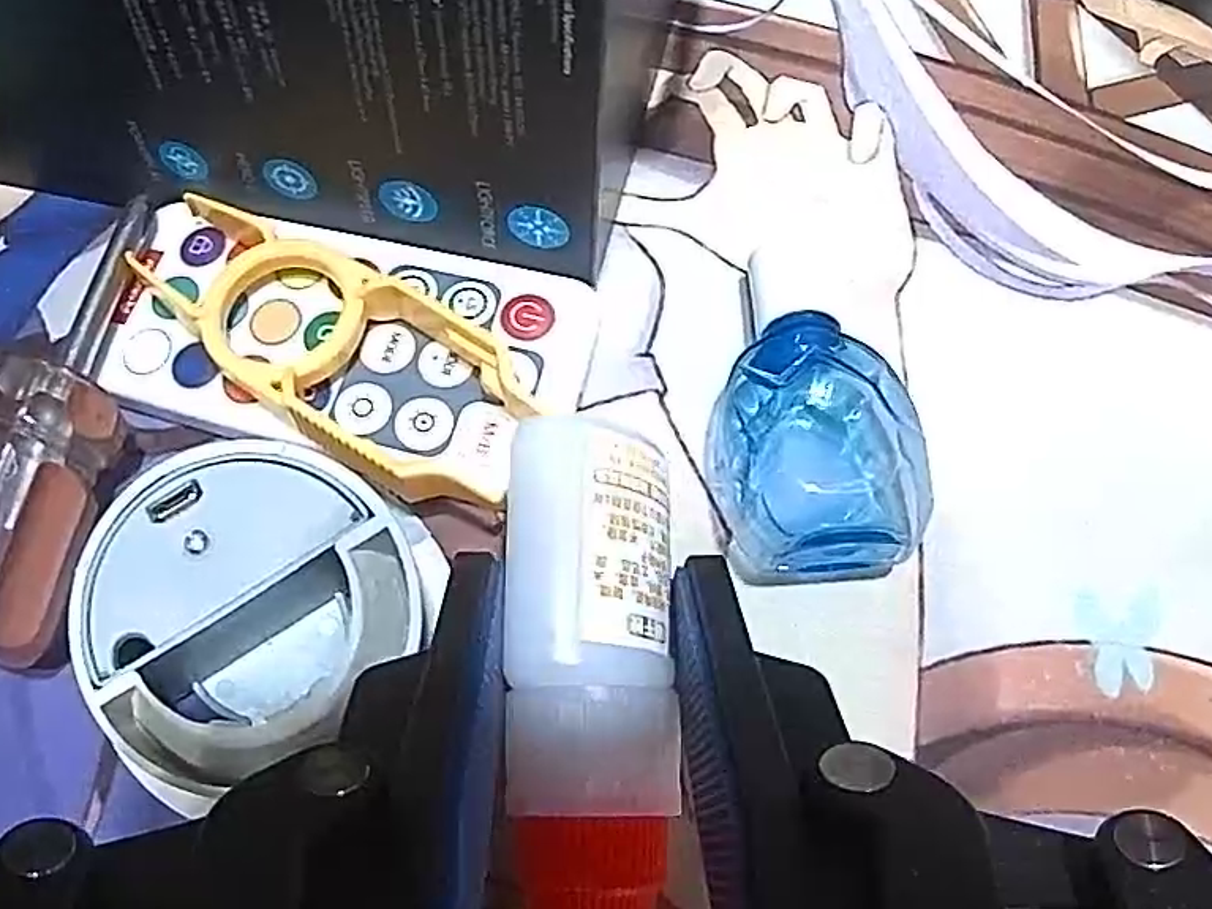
Measured from the camera, the white glue bottle @ (588,490) is 11.6 cm away.
The blue bottle @ (817,448) measures 3.3 cm across.
Taking depth into account, the blue bottle @ (817,448) and the white glue bottle @ (588,490) are 3.8 cm apart.
